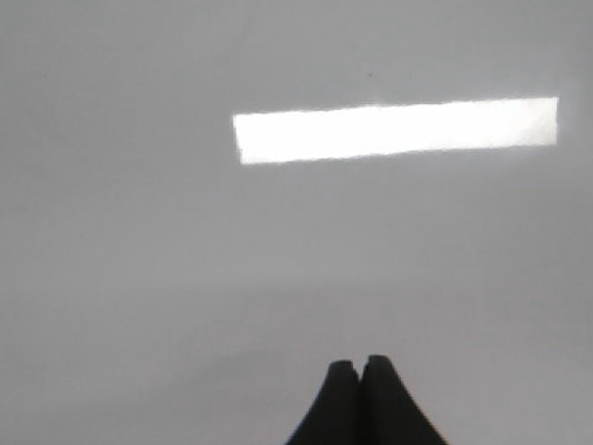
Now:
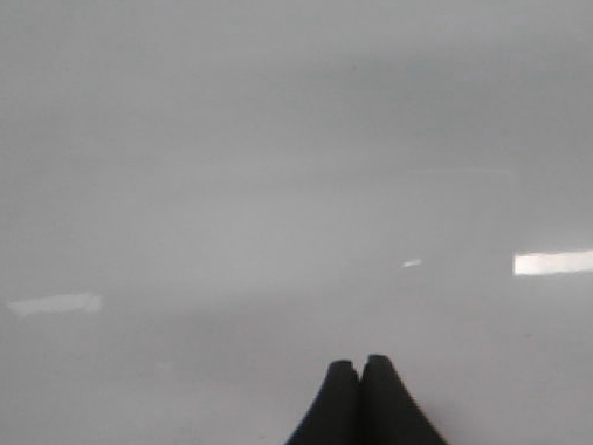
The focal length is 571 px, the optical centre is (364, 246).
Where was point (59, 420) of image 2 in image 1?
out of view
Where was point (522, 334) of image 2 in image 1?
hidden
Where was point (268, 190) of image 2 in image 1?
[139, 248]
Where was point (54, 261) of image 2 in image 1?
out of view
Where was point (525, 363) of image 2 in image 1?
hidden
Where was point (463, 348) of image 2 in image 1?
hidden
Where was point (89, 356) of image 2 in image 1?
out of view
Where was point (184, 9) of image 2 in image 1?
[93, 91]
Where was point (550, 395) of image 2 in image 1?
out of view
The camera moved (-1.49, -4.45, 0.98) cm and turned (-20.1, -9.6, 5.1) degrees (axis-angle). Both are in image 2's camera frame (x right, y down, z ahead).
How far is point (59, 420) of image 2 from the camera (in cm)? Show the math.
Same point in image 1: out of view, so can't triangulate
Depth ≈ 21.1 cm
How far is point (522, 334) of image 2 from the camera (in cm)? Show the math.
Same point in image 1: hidden, so can't triangulate
Depth ≈ 17.6 cm
